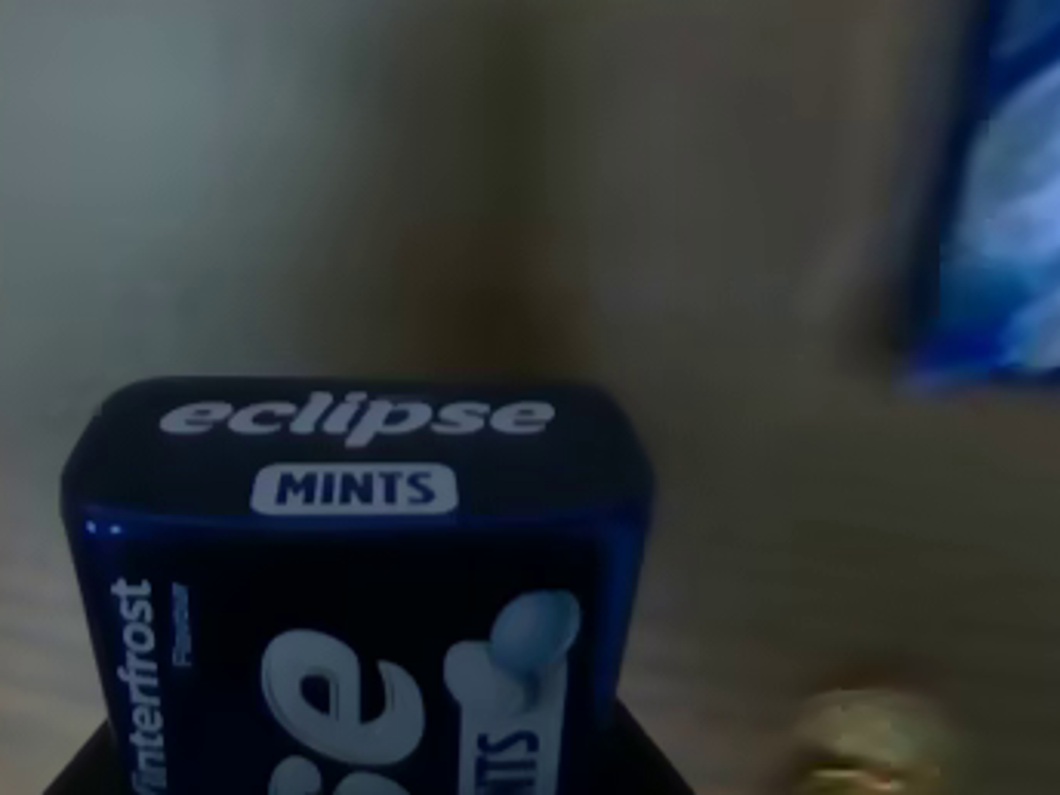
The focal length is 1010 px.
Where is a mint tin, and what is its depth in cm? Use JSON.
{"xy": [352, 596], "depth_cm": 6.1}
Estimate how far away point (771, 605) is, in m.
0.185
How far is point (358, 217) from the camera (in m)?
0.169
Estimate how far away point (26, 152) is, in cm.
16.7
